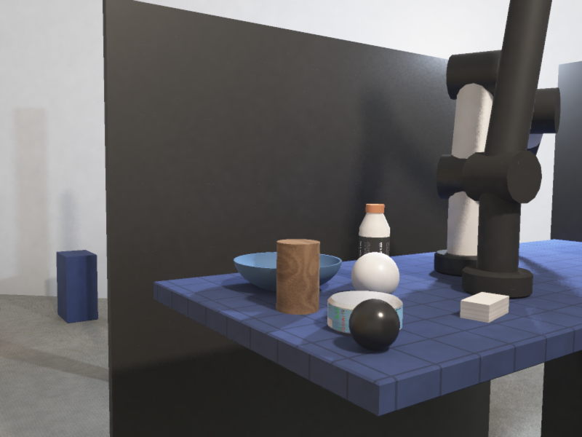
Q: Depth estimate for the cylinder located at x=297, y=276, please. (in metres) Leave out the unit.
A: 0.693
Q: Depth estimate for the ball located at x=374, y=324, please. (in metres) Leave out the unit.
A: 0.535
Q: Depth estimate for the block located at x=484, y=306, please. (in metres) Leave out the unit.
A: 0.670
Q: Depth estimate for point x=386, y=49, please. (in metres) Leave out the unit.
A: 1.411
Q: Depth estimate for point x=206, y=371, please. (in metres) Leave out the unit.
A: 1.185
